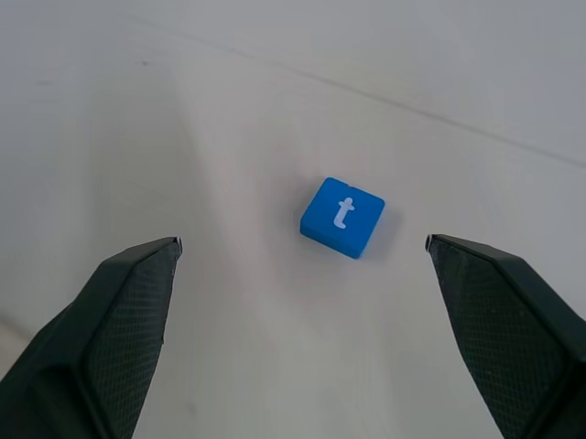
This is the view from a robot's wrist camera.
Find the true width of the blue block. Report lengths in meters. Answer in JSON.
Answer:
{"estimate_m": 0.033}
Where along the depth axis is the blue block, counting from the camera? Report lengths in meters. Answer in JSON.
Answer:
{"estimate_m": 0.175}
